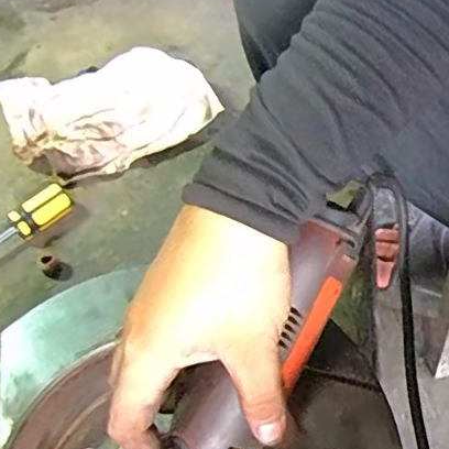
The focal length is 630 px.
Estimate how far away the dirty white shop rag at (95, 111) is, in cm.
52.8
